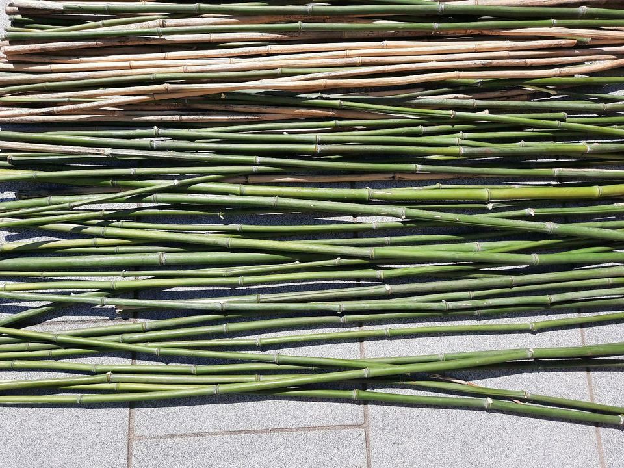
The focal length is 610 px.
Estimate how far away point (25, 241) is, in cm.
89.9
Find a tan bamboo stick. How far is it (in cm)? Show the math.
Location: (323, 62)
Edge pixels: (0, 75), (614, 57)
Apparent size = √((614 − 0)² + (75 − 57)²) = 614 px
Actual size ≈ 90.0 cm
Distance = focal length × actual size ÷ apparent size = 610 × 90.0 ÷ 614 = 89.4 cm
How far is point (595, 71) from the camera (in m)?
0.921
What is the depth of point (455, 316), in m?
0.873
